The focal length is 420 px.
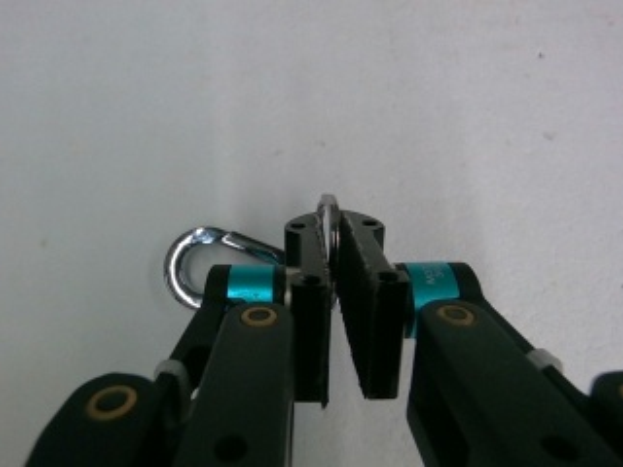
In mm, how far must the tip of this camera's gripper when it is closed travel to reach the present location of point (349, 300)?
29

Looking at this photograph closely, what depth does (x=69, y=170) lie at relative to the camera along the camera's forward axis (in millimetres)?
120

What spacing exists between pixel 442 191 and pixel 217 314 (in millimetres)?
93

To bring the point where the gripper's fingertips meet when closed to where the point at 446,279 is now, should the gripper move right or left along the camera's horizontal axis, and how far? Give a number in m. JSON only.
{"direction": "right", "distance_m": 0.022}

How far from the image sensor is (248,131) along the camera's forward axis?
5.22 inches

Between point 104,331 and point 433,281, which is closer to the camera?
point 433,281

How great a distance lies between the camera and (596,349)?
0.14 m

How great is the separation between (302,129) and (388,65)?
0.130 feet

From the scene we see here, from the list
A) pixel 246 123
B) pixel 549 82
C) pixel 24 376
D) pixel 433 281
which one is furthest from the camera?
pixel 549 82

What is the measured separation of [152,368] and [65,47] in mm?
103

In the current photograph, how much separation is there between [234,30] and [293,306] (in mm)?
107

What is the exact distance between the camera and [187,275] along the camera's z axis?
120 millimetres

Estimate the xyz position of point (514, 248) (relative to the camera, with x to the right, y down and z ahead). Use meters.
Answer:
(0.065, 0.005, 0.140)

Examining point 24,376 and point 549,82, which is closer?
point 24,376

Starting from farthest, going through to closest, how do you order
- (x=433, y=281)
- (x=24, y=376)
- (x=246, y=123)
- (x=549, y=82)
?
(x=549, y=82) > (x=246, y=123) > (x=24, y=376) > (x=433, y=281)

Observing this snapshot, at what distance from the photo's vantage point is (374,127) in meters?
0.14

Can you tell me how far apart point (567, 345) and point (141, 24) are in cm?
17.0

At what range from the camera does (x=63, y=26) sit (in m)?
0.13

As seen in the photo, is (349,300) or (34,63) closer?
(349,300)

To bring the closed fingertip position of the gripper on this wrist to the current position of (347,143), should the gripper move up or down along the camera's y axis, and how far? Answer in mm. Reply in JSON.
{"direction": "up", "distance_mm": 36}

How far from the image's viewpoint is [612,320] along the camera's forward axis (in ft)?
0.46

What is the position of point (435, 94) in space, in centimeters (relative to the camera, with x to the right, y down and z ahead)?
(4.2, -4.8, 14.7)

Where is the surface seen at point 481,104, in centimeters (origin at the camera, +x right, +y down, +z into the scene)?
(5.9, -4.5, 15.0)

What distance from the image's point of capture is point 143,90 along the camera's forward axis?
0.13m

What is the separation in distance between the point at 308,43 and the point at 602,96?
10.9cm

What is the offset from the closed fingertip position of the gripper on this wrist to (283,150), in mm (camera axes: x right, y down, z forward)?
(-11, -32, 20)

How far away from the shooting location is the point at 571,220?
0.14 meters
